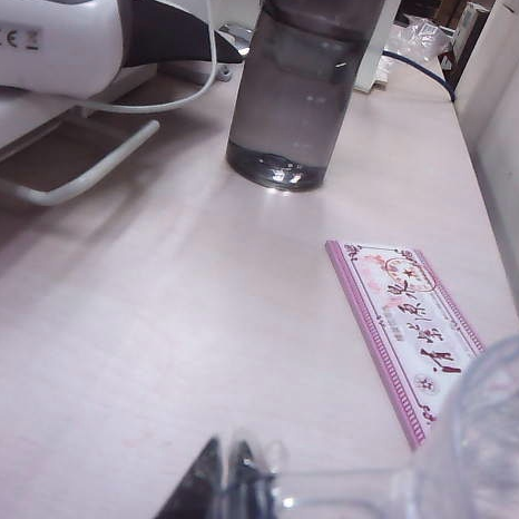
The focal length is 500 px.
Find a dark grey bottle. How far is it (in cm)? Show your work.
Location: (303, 85)
Endpoints: (243, 66), (352, 92)
Apparent span = √((352 - 243)² + (92 - 66)²) = 112 px
Actual span ≈ 6.8 cm
Depth = focal length × actual span / apparent span = 500 × 6.8 / 112 = 30.4 cm
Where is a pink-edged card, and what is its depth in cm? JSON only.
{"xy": [403, 330], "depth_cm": 23.8}
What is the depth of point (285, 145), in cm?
31.4
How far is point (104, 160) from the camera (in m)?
0.23
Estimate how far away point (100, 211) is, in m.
0.26
